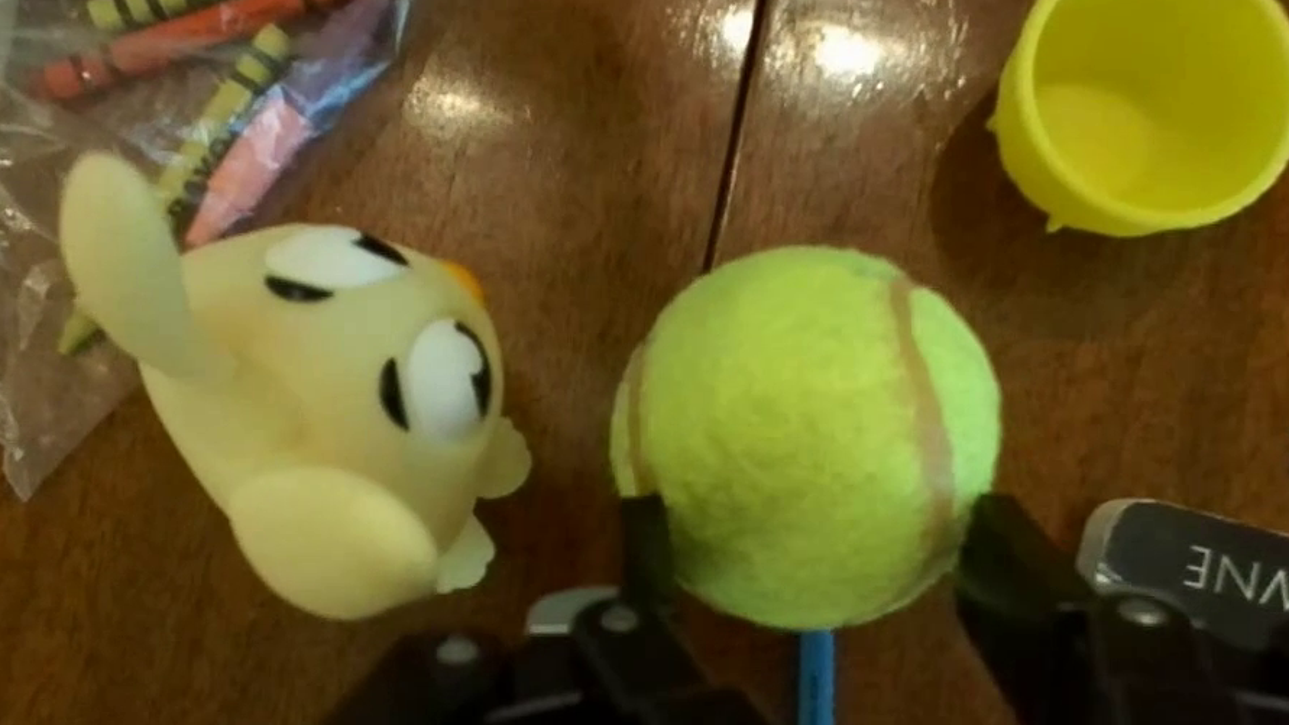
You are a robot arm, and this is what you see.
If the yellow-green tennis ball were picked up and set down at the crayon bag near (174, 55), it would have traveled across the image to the left.
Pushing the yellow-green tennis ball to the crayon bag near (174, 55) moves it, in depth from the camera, farther
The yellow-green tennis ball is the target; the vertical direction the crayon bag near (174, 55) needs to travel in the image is down.
